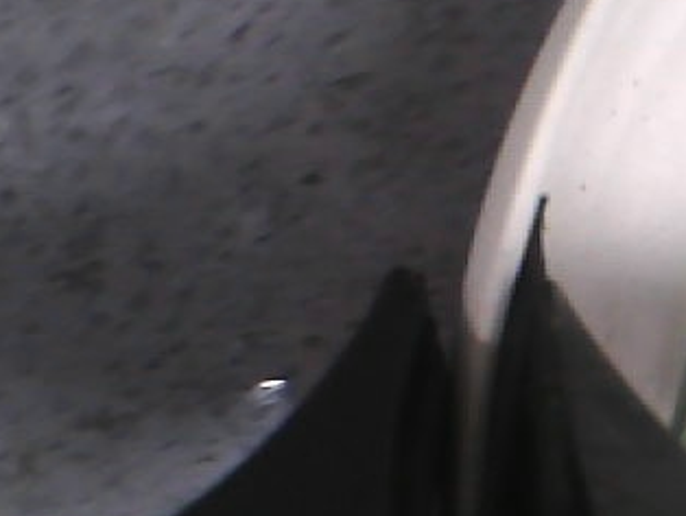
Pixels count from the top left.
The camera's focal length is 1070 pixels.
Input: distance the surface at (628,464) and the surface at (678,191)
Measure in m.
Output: 0.090 m.
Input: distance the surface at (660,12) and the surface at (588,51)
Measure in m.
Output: 0.043 m.
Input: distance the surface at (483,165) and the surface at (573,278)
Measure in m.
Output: 0.035 m.
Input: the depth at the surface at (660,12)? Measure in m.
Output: 0.151 m.
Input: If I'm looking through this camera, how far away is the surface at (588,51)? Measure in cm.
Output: 11.5 cm.
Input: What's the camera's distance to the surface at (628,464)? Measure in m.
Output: 0.081 m.
